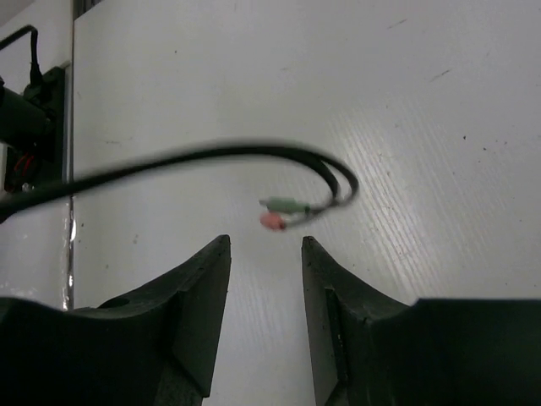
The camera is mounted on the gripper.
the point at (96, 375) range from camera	0.047m
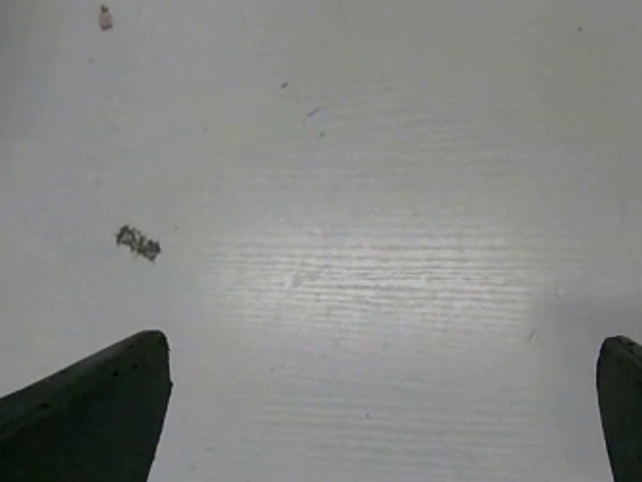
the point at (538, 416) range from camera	0.297m
